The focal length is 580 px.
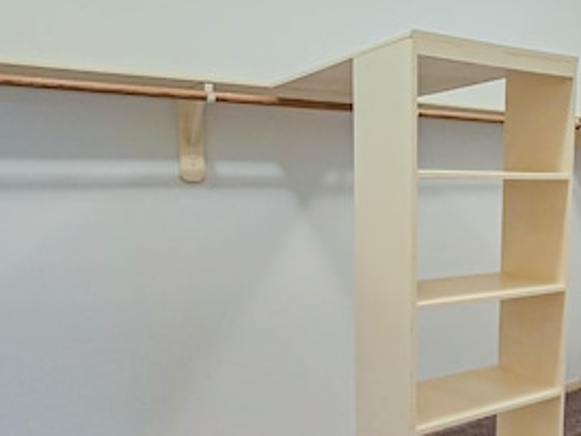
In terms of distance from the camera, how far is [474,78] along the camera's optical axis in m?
1.57

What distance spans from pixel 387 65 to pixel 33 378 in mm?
1572

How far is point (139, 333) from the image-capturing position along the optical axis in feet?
7.22

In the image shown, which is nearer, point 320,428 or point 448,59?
point 448,59

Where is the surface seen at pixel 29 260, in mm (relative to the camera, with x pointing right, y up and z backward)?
(-808, -149, -2073)

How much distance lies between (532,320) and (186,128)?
4.43 feet

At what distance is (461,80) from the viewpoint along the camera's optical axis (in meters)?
1.62

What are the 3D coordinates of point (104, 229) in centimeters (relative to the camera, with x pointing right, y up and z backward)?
(-60, -5, -215)

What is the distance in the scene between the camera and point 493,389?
60.6 inches

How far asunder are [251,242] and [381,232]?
39.4 inches

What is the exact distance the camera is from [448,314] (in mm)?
2684

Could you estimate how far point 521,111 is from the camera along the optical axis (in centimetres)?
160

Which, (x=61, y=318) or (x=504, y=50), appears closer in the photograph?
(x=504, y=50)

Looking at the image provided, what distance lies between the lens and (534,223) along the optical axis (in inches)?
62.0

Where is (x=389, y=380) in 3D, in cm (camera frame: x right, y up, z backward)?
(25, -41, -138)

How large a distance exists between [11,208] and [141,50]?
67 centimetres

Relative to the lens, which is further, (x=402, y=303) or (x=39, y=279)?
(x=39, y=279)

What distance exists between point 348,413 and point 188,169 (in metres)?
1.24

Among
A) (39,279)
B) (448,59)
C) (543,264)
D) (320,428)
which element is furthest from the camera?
(320,428)

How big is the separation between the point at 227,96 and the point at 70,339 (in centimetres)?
98

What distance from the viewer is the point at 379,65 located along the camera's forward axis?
1375 millimetres

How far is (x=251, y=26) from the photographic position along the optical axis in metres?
2.29

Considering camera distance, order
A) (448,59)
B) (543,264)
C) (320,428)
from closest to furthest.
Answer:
1. (448,59)
2. (543,264)
3. (320,428)
